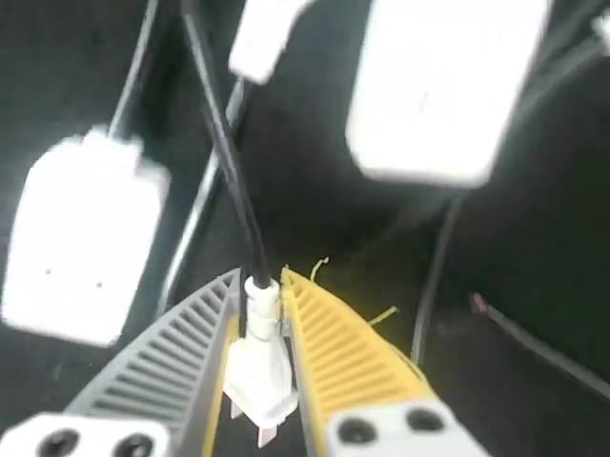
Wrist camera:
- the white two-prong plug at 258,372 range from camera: 12.9 cm
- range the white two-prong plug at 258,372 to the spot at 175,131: 7.3 cm
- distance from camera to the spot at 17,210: 11.4 cm
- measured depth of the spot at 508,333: 13.6 cm
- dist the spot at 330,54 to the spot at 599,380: 14.4 cm
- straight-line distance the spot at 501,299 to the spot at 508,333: 1.5 cm
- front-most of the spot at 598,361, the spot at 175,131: the spot at 175,131
